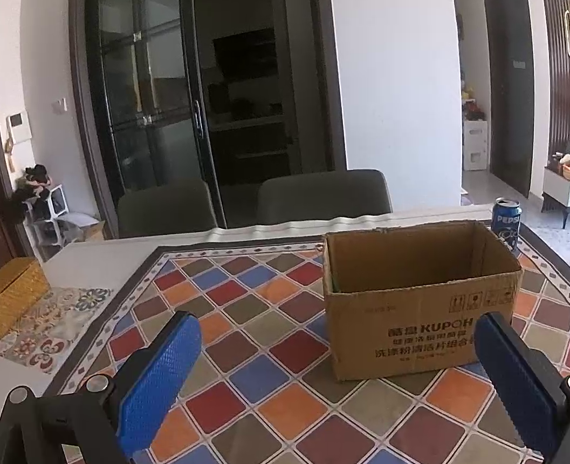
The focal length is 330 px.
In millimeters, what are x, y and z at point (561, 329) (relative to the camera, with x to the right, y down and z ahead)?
(418, 159, 364)

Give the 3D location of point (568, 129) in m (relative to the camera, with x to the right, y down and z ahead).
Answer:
(2.243, -0.826, 1.849)

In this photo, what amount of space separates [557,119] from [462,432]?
272.6cm

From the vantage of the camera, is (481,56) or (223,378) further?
(481,56)

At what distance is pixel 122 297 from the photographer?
685mm

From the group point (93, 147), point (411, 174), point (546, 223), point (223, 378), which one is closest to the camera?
point (223, 378)

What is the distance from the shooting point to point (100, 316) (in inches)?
24.59

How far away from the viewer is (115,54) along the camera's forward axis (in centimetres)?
160.0

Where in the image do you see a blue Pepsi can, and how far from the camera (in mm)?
[507,224], 550 mm

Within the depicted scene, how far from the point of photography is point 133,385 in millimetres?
76

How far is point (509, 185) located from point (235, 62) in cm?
328.8

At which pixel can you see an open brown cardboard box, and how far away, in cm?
(417,295), 32.5 cm

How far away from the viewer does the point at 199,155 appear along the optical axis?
1.776 metres

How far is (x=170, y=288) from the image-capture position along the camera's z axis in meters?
0.695

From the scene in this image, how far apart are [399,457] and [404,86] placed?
4.922 ft

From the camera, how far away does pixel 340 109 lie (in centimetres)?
146.7

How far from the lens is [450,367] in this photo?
378mm

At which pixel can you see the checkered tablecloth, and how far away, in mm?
[288,436], 342 mm

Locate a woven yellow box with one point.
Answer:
(7, 295)

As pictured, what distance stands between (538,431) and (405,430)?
0.326m

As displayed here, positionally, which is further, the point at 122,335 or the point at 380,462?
the point at 122,335
